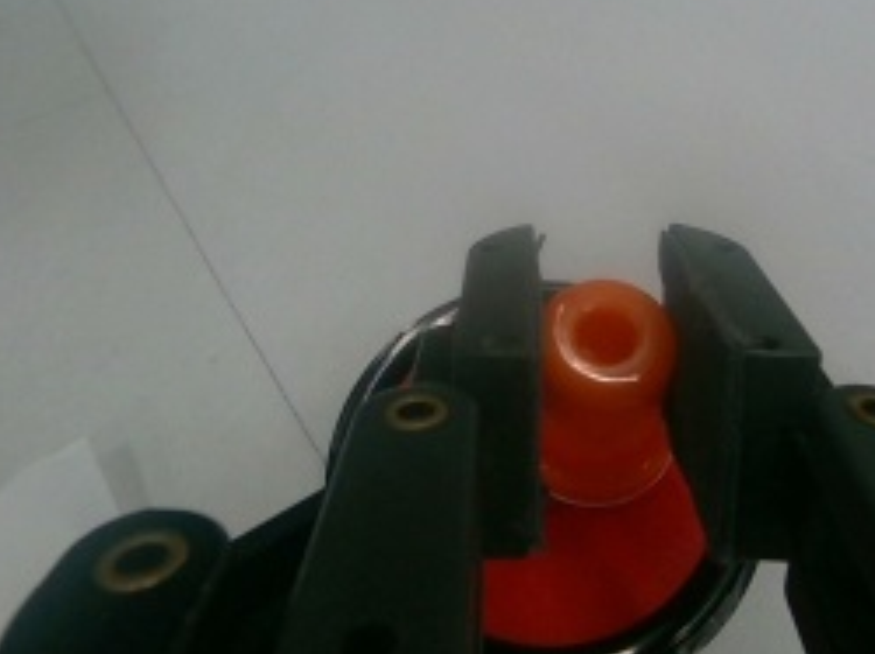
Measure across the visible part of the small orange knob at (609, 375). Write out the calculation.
Actual size: about 2.8 cm
Opposite edges: (609, 281), (609, 501)
Size in pixels = 501 - 281 = 220 px
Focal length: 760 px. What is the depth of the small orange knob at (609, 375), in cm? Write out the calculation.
Depth = focal length * actual size / size in pixels = 760 * 2.8 / 220 = 9.7 cm
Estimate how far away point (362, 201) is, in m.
0.17
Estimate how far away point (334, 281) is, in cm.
15.7
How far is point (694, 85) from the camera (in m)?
0.19
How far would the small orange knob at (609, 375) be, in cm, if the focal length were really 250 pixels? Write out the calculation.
Depth = focal length * actual size / size in pixels = 250 * 2.8 / 220 = 3.2 cm
